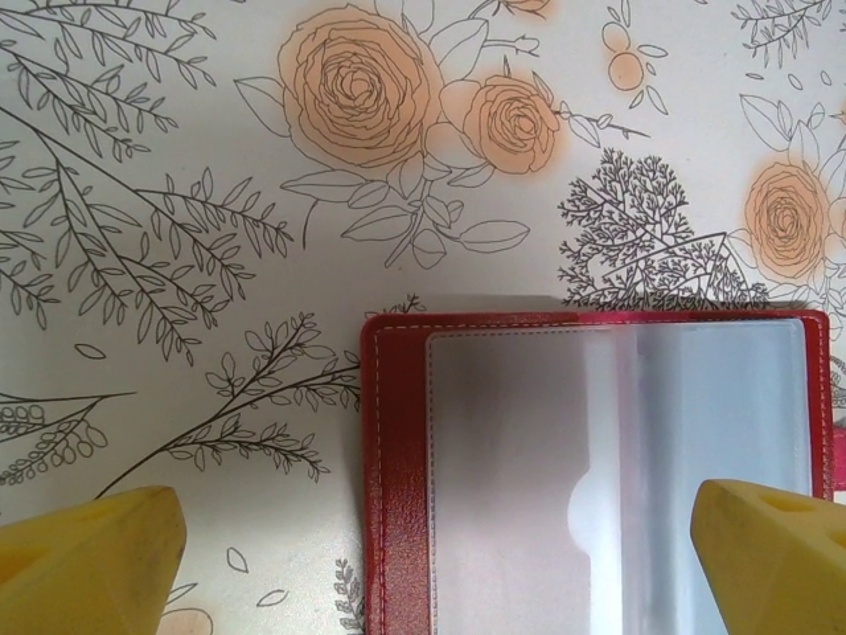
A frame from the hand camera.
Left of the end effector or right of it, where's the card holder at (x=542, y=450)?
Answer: right
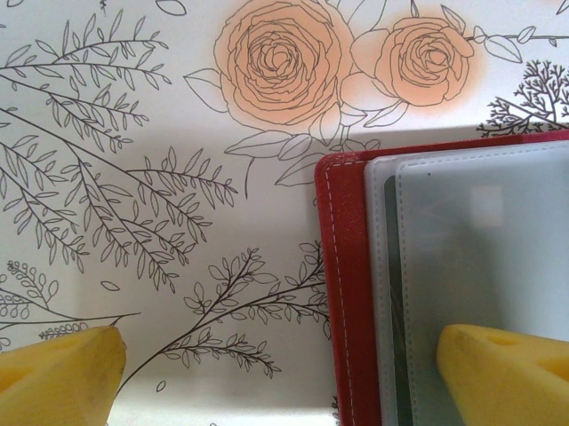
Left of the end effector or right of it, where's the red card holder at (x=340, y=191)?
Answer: right
